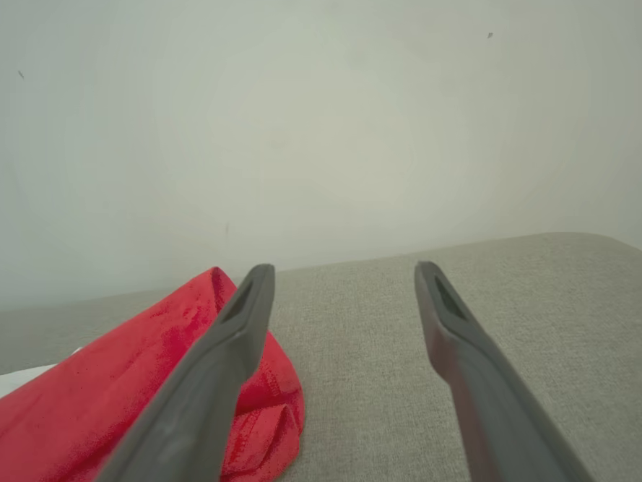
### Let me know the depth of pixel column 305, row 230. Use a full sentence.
The distance between the camera and pixel column 305, row 230 comes out to 53 cm.

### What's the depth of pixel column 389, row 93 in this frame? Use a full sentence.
Seen from the camera, pixel column 389, row 93 lies at a depth of 45 cm.

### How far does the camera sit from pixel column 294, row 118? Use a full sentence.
The distance between the camera and pixel column 294, row 118 comes out to 47 cm.

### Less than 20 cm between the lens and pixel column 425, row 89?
No.

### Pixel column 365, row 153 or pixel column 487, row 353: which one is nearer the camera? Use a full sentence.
From the camera's viewpoint, the closer of pixel column 365, row 153 and pixel column 487, row 353 is pixel column 487, row 353.

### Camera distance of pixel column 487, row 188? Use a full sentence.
Measured from the camera, pixel column 487, row 188 is 49 cm away.

